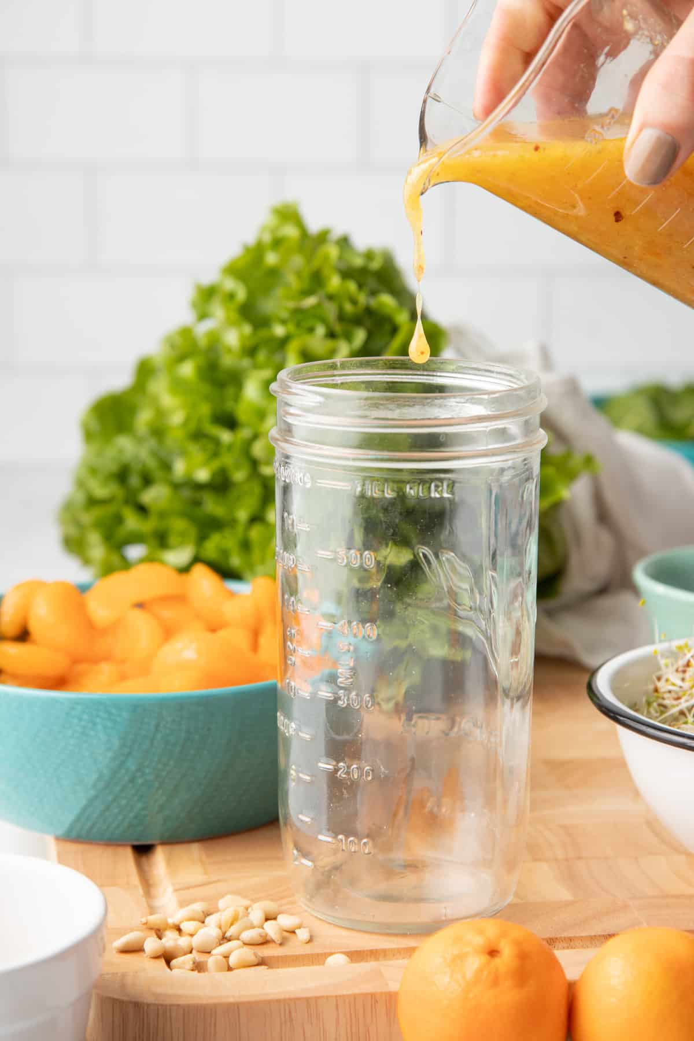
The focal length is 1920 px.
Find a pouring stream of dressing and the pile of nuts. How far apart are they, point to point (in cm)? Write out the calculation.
Pouring stream of dressing: at (419, 258), depth ≈ 60.1 cm
Pile of nuts: at (217, 935), depth ≈ 59.5 cm
Difference across the image ≈ 22.0 cm
Depth difference = 60.1 - 59.5 = 0.6 cm
Straight-line distance = sqrt(difference across the image^2 + depth difference^2) = sqrt(22.0^2 + 0.6^2) = 22.0 cm
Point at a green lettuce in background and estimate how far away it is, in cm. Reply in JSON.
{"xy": [227, 408], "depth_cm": 87.6}
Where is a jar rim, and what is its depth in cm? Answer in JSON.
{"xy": [407, 409], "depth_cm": 61.1}
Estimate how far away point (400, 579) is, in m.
0.590
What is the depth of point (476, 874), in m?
0.606
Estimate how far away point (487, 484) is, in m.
0.590
